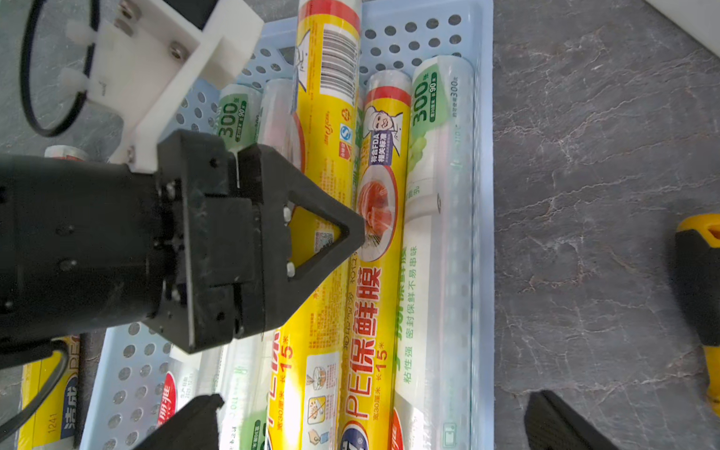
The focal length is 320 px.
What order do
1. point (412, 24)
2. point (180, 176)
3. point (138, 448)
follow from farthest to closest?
point (412, 24), point (180, 176), point (138, 448)

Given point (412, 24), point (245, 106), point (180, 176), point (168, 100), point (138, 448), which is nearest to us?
point (138, 448)

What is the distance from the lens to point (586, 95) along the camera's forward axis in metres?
0.246

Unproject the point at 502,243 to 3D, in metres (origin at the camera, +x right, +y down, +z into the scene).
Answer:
(0.109, 0.013, 0.237)

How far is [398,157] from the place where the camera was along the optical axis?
9.60 inches

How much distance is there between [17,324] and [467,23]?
26.5cm

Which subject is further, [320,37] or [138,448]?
[320,37]

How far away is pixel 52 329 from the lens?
0.103 m

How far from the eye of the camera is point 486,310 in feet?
0.510

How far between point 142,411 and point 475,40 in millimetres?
352

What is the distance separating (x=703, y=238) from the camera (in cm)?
17.7

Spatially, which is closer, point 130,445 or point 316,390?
point 316,390

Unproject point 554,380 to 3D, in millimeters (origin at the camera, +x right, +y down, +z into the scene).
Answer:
(131, 98, 205)

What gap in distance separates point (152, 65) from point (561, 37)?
0.971 feet

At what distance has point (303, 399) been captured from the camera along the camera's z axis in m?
0.170

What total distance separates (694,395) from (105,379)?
1.244ft

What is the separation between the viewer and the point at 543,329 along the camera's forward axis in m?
0.214

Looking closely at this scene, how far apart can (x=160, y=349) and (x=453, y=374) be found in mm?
229

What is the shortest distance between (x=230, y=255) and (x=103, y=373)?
18.8cm

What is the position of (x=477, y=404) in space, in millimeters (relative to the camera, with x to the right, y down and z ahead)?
(58, 81, 149)

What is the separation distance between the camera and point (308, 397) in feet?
0.560

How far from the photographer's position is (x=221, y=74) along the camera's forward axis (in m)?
0.154

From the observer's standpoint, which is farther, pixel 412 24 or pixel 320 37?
pixel 412 24
